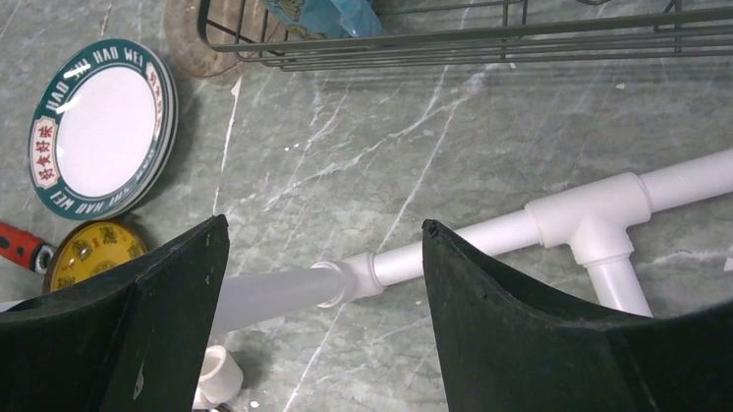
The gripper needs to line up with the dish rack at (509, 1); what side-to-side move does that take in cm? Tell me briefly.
Something like 13.7 centimeters to the right.
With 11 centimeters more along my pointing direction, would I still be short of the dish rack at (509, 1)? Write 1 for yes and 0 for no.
1
